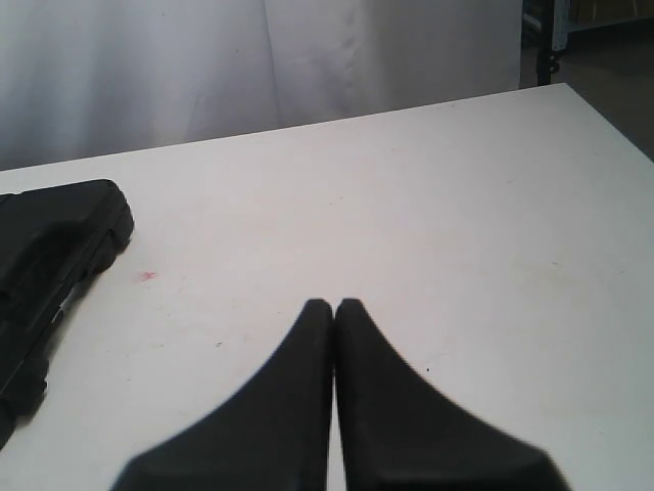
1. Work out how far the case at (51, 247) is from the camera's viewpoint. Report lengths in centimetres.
45.0 cm.
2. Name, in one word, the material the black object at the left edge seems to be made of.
Plastic
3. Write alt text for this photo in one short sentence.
A dark gripper points out over a mostly empty white tabletop, with a black object at the left edge.
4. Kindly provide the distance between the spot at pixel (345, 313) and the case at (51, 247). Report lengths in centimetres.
42.2 cm.
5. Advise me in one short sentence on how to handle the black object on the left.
Grip it firmly by its sides and lift it slowly, since part of it is out of view.
